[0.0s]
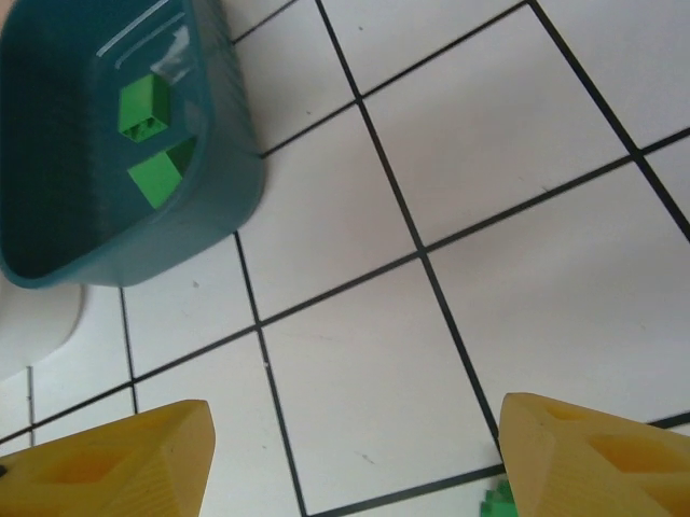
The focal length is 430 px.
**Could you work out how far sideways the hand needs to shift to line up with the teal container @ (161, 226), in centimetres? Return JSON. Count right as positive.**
{"right_cm": -9.0}

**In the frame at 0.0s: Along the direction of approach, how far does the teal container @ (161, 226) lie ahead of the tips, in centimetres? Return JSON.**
{"estimate_cm": 12.1}

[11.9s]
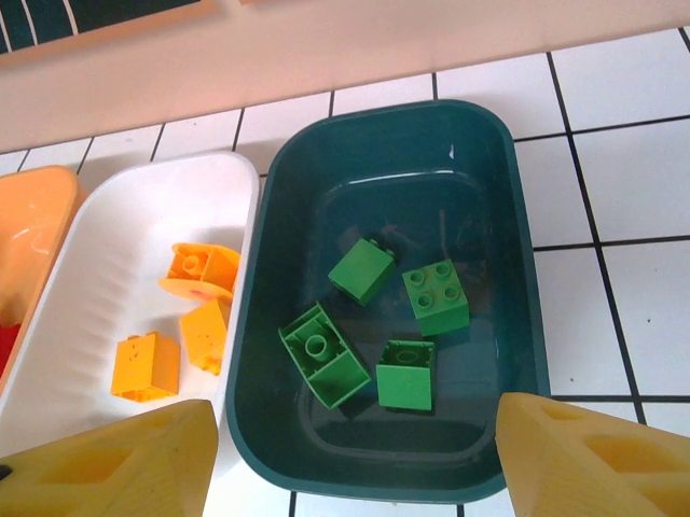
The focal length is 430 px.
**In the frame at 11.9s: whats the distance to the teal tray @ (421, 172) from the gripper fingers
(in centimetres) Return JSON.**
{"estimate_cm": 27.3}

